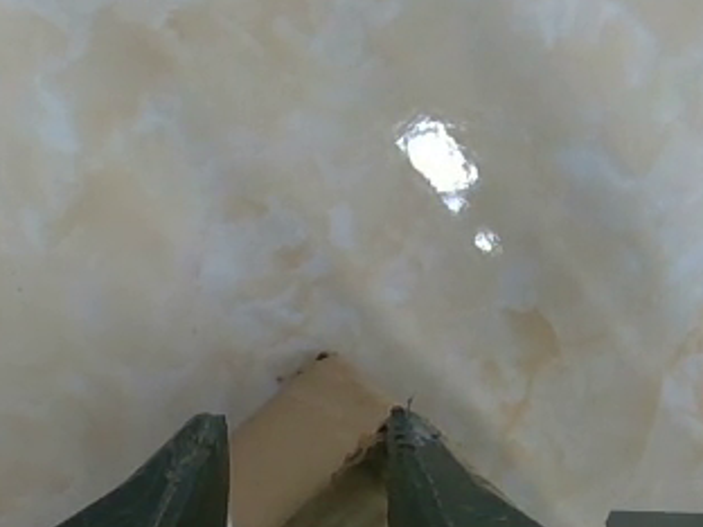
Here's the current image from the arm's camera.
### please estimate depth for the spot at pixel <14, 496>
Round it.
23 cm

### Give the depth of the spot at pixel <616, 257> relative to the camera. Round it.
27 cm

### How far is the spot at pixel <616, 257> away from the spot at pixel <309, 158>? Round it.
10 cm

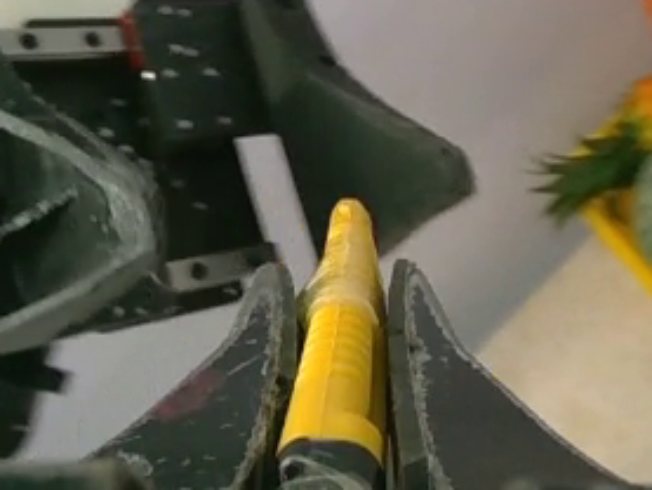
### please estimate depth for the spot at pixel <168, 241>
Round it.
28 cm

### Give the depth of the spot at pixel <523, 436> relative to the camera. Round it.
8 cm

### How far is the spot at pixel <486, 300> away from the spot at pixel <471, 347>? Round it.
4 cm

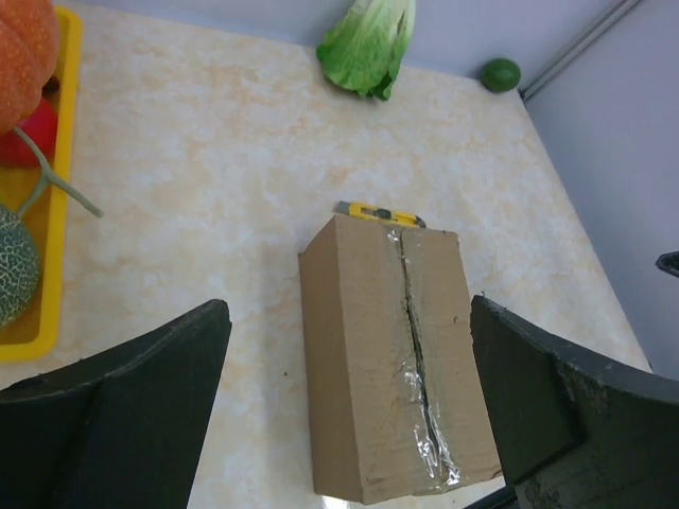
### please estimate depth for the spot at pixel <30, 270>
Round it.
32 cm

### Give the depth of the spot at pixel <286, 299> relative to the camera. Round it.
49 cm

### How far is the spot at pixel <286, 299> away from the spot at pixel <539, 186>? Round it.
60 cm

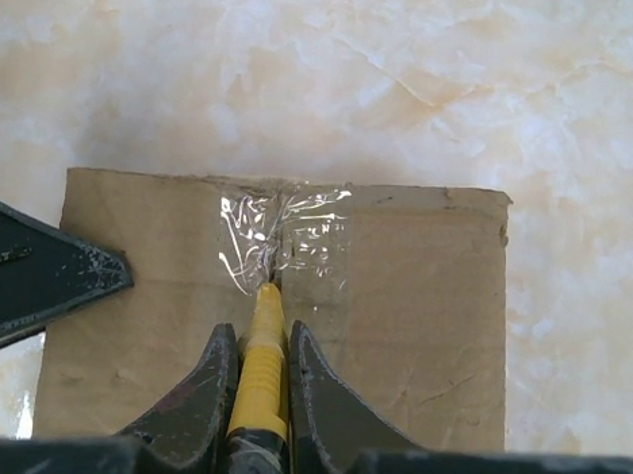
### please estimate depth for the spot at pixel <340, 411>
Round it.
9 cm

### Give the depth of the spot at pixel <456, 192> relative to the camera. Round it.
20 cm

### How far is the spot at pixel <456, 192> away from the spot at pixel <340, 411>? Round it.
13 cm

